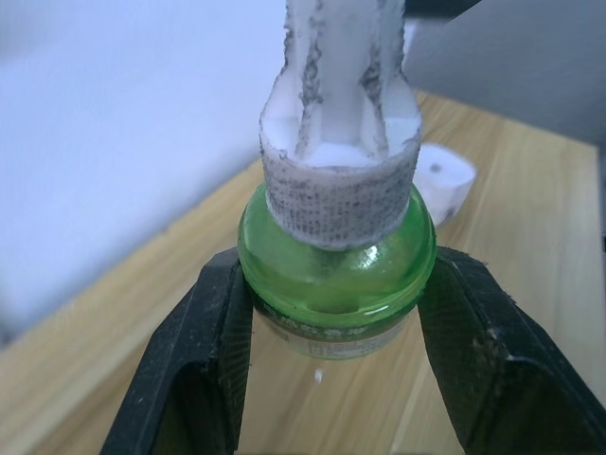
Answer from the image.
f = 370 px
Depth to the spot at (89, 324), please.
19.5 centimetres
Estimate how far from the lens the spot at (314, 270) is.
6.8 centimetres
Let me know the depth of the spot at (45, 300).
22.2 centimetres
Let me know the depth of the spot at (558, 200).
31.2 centimetres
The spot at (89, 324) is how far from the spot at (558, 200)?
35.3 centimetres
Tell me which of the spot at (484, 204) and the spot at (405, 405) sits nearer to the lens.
The spot at (405, 405)
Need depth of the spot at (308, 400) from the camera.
17.3 centimetres
